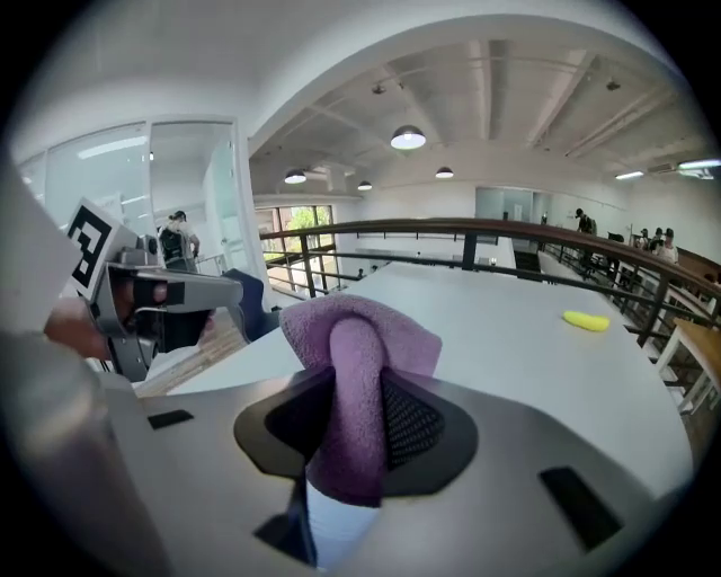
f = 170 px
[request] In this image, is the cloth seen at 357,338 over 0.14 feet away from the camera?
[reply] Yes
[request] i need the depth for the spot at pixel 391,213
[reply] 21.9 feet
[request] Ranking the spot at pixel 386,277 and the spot at pixel 397,193 by distance from the camera, which comes out farther?
[reply] The spot at pixel 397,193
[request] Would you say the spot at pixel 495,336 sits under 0.5 feet away from the camera?
[reply] No
[request] Please report the distance between the lens and the spot at pixel 300,131.
[reply] 10.9 feet
[request] how far away is the spot at pixel 426,214 from the camera in this shot
[reply] 19.8 feet
